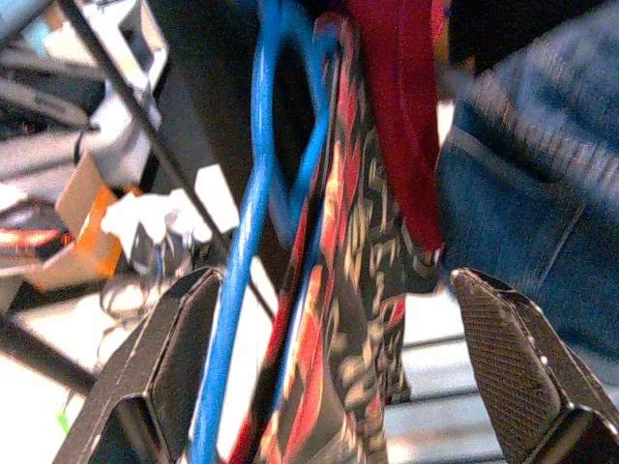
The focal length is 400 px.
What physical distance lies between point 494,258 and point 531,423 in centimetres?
25.3

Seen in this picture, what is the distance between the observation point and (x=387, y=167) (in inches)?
12.57

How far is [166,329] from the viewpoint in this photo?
7.8cm

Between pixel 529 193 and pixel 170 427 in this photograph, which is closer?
pixel 170 427

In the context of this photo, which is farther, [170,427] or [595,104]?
[595,104]

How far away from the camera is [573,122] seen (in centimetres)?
20.5

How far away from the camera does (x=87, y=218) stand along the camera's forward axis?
127.1 cm

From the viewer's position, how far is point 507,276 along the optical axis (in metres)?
0.306

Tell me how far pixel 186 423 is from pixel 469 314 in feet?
0.239

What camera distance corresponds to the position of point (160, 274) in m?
1.268

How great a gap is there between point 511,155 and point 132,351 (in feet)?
0.799

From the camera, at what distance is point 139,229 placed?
3.909 ft

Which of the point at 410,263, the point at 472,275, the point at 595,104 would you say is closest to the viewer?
the point at 472,275

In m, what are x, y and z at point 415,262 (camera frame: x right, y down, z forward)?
(0.107, 0.033, 0.413)

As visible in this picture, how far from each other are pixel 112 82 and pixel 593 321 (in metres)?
0.514

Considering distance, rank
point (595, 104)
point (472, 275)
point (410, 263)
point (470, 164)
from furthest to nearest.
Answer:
point (410, 263)
point (470, 164)
point (595, 104)
point (472, 275)

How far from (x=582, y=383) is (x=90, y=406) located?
0.276 ft

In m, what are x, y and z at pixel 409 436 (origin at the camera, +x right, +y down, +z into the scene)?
(0.203, 0.434, 0.830)

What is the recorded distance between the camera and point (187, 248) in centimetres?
130.6

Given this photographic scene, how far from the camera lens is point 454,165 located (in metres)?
0.295

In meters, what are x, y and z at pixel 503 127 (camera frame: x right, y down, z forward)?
(0.116, -0.063, 0.241)

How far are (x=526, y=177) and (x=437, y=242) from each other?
0.134 metres

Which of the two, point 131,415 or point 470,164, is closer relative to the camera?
point 131,415
